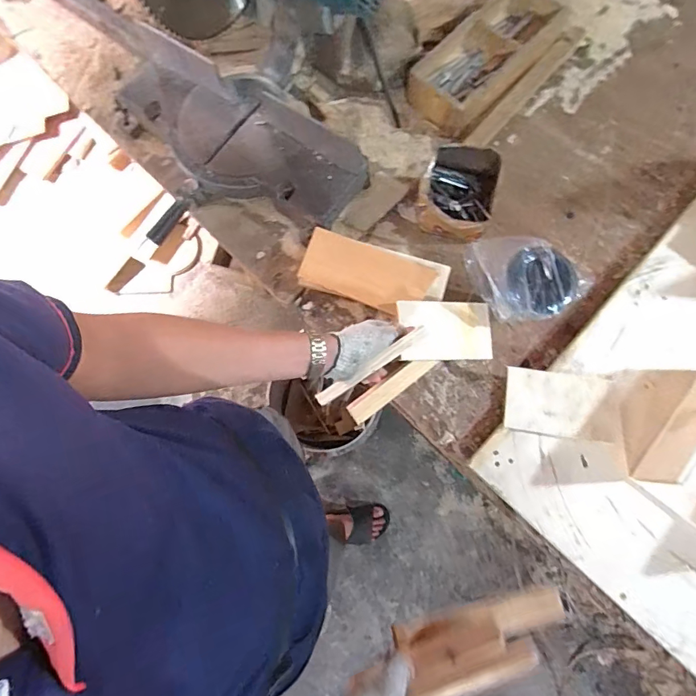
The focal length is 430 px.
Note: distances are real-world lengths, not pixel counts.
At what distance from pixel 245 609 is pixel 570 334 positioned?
587mm

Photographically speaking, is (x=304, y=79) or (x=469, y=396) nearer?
(x=469, y=396)

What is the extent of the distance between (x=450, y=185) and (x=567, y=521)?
539 mm

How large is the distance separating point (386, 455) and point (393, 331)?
33.97 inches

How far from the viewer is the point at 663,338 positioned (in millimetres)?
636

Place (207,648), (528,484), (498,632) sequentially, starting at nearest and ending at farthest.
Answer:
1. (207,648)
2. (498,632)
3. (528,484)

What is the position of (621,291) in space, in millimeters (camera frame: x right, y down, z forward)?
(418, -86, 658)

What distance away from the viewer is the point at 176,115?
2.443 feet

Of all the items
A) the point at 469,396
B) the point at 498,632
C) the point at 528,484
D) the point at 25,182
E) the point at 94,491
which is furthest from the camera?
the point at 25,182

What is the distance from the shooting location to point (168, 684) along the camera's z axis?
0.273 meters

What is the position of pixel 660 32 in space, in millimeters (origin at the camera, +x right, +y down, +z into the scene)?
(566, -571, 778)

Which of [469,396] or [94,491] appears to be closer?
[94,491]

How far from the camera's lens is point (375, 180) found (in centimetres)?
75.7

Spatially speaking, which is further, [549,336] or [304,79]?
[304,79]

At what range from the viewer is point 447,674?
1.474 feet

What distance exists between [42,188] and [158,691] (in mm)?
1866

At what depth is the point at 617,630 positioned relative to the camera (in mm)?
1223

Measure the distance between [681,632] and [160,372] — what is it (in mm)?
712

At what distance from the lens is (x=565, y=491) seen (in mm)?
597

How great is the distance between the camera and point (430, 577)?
128.5 cm

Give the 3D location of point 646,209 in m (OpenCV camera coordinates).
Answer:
(0.498, -0.231, 0.716)

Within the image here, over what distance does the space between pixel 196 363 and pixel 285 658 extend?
1.013ft

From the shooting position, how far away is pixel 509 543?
1.274 m
